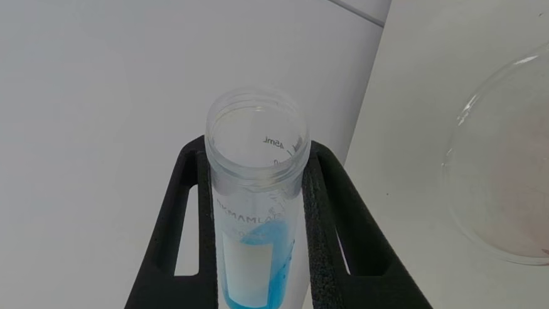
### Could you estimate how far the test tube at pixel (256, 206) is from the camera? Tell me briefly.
Around 4.7 in.

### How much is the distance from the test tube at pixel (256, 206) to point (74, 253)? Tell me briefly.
~11.3 in

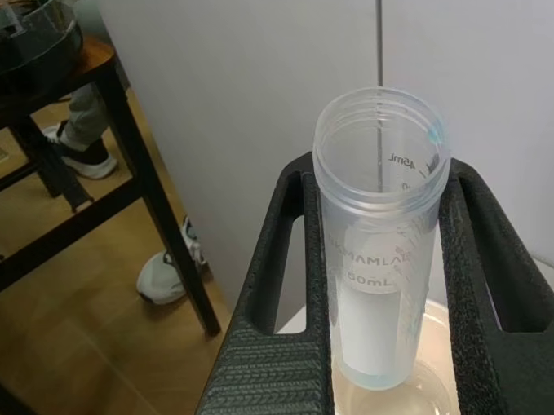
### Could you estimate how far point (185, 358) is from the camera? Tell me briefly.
Around 50.2 in.

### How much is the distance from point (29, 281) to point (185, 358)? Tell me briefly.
~21.8 in

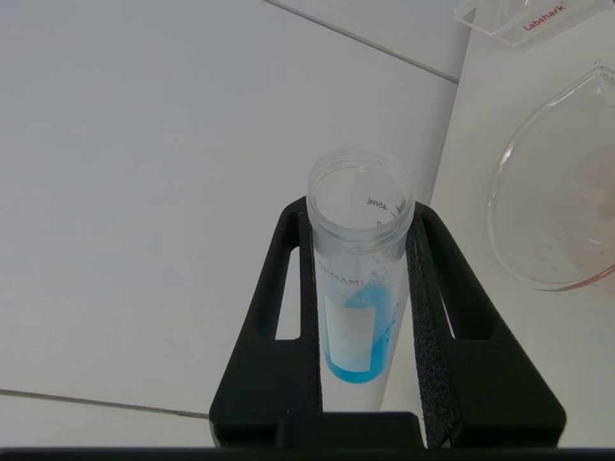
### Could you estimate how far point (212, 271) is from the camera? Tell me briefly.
Around 15.4 in.

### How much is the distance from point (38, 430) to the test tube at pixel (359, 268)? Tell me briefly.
~14.6 in

